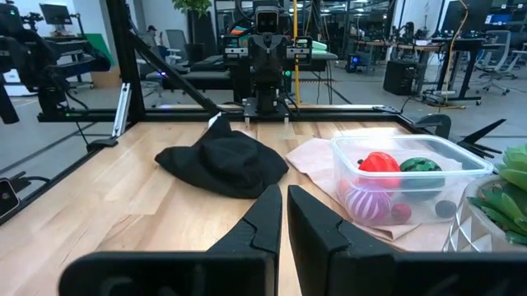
**Give the vertical distance between the gripper's pointing direction and the plant pot @ (476, 235) in the hand-mounted camera view.
A. up 2 in
B. down 2 in**
B. down 2 in

**How far forward must the end effector still travel before its fingertips come level with the small dark ball @ (445, 206)?
A. 11 in
B. 7 in
C. 5 in
D. 16 in**
B. 7 in

**Robot self-check: advance 4 in in gripper direction; still short of the plant pot @ (476, 235)?
A. No
B. Yes**
A. No

**For the fingers to point straight at the small dark ball @ (445, 206), how much horizontal and vertical travel is needed?
A. left 8 in, up 5 in
B. left 8 in, down 5 in
C. right 8 in, down 5 in
D. right 8 in, up 5 in**
C. right 8 in, down 5 in

**left or right for the plant pot @ (476, 235)
A. right
B. left**
A. right

